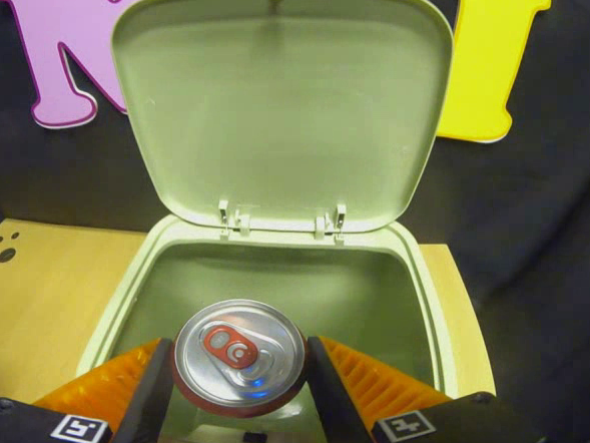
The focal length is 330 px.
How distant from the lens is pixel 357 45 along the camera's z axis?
0.146m

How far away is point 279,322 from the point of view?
5.48 inches

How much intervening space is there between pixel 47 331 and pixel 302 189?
1.734 ft

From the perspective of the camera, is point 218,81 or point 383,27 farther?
point 218,81

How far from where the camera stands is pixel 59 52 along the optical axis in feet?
0.839

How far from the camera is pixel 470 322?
1.545ft

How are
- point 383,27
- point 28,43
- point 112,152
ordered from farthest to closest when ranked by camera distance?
point 112,152, point 28,43, point 383,27

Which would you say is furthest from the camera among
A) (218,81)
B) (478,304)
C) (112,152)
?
(478,304)

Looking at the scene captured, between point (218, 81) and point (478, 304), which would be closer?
point (218, 81)

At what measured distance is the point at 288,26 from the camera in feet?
0.459

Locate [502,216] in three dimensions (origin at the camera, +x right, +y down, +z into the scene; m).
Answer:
(0.389, -0.005, 0.508)

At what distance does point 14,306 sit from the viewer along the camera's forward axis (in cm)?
43.5

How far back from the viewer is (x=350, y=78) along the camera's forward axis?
163mm

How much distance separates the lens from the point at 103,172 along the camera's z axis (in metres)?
0.445

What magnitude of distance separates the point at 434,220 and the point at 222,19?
502 mm

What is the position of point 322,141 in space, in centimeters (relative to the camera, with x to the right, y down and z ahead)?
(1.8, -5.7, 19.9)

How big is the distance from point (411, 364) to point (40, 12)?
0.523 meters

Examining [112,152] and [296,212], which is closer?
[296,212]

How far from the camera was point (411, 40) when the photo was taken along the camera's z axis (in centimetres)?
13.8

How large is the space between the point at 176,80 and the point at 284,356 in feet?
0.585

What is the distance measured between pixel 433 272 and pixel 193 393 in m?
0.554

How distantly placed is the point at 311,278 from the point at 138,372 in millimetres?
223

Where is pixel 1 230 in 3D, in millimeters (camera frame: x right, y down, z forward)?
(-792, 36, 610)
